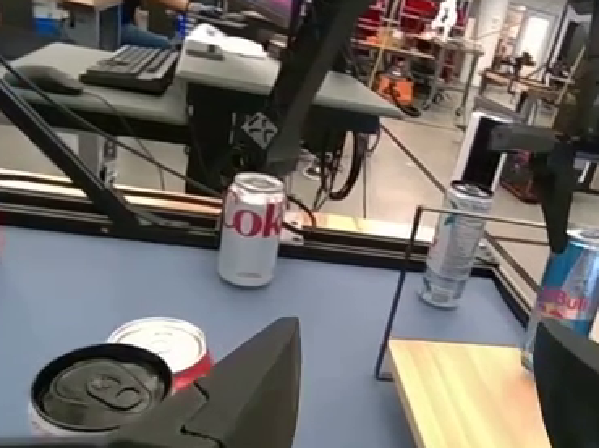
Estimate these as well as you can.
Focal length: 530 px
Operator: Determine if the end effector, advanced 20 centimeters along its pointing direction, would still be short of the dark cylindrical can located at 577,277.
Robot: yes
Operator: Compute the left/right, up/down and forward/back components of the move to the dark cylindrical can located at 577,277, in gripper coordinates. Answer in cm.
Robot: Go 16.4 centimeters to the right, 11.9 centimeters down and 32.2 centimeters forward.
